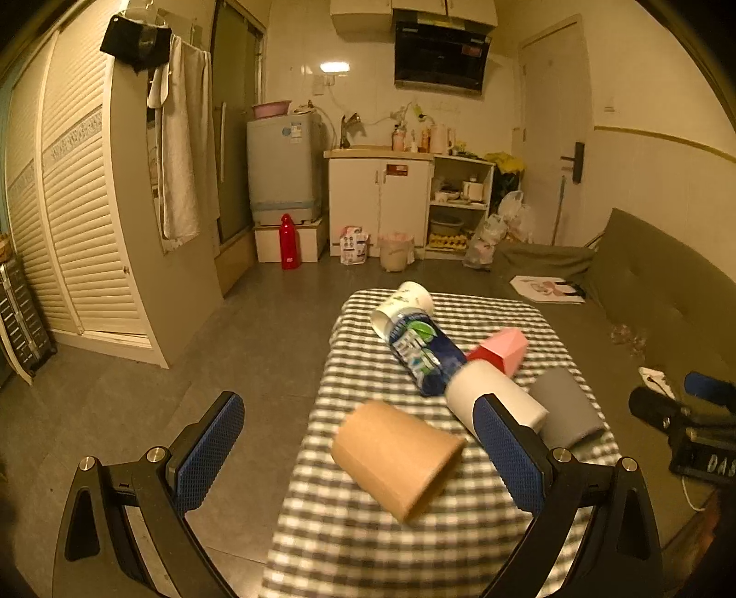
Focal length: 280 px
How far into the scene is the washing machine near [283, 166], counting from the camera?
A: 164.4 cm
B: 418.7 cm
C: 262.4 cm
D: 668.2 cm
A

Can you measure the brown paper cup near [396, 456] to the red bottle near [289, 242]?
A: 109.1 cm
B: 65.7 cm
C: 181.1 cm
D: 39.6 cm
C

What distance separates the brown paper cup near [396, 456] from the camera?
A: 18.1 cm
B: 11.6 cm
A

